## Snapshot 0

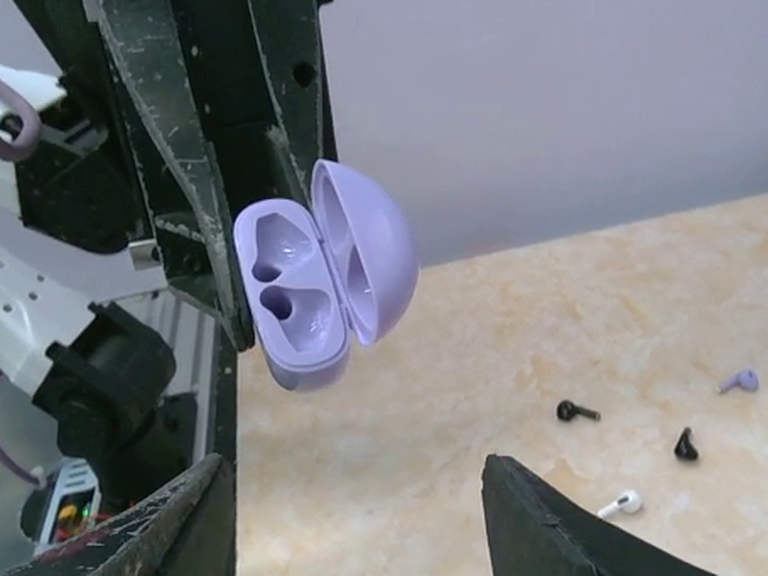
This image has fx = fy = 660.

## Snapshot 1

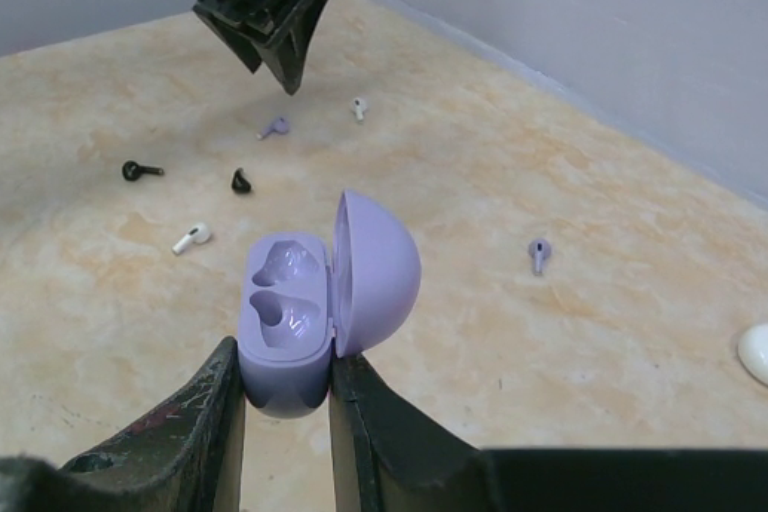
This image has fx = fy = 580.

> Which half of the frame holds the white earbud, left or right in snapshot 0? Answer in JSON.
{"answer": "right"}
